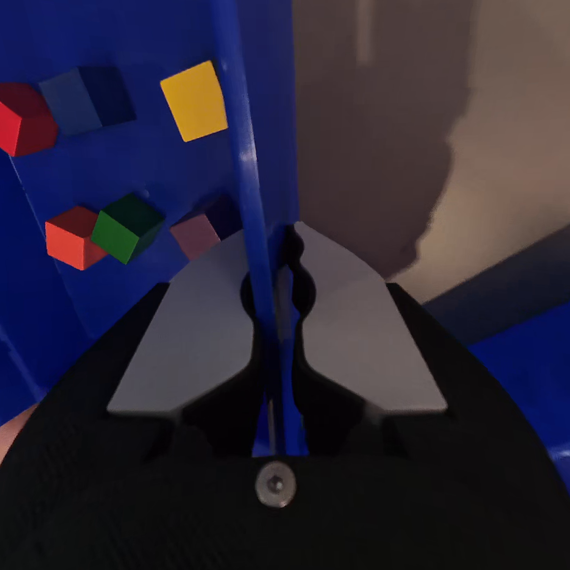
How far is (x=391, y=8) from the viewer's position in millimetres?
167

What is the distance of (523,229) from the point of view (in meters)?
0.195

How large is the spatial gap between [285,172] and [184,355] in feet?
0.224

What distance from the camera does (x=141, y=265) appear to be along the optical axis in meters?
0.225

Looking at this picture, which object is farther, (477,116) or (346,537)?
(477,116)

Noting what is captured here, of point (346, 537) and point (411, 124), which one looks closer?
point (346, 537)

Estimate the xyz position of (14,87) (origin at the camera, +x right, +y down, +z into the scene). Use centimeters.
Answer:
(-13.7, -10.1, 16.0)

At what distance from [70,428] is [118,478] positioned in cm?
1.7

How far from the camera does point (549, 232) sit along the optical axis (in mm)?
192

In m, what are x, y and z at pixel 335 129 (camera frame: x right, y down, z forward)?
(0.032, -0.100, 0.205)

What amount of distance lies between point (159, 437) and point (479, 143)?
20.6 centimetres

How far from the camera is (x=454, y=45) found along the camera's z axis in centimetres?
16.6

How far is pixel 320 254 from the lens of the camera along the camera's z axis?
109 millimetres

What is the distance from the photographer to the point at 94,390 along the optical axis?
0.070 meters

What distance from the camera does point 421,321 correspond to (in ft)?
0.281

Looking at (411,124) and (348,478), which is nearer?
(348,478)

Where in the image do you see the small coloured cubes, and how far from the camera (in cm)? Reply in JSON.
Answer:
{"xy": [194, 101], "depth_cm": 12.9}

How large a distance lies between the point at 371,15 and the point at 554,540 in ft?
0.720
